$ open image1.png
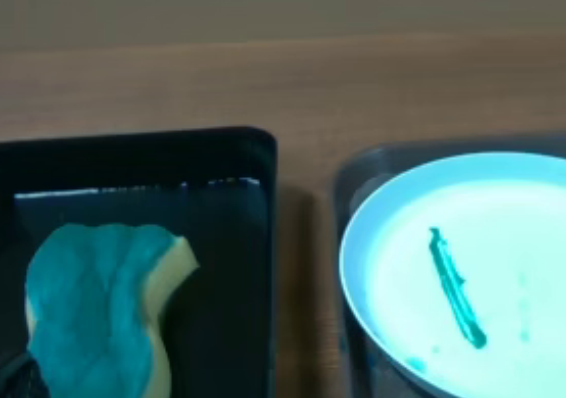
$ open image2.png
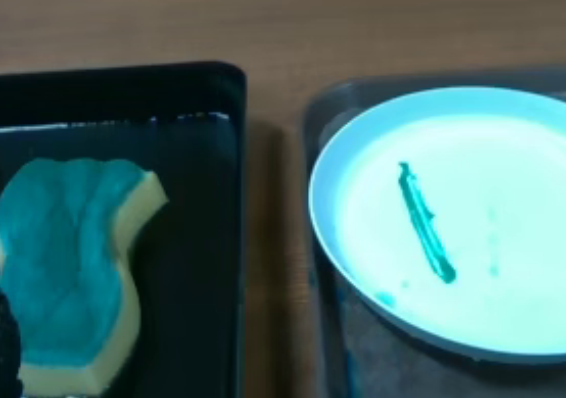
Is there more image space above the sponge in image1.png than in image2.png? Yes.
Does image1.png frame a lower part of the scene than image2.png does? No.
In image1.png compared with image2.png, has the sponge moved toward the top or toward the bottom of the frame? Toward the bottom.
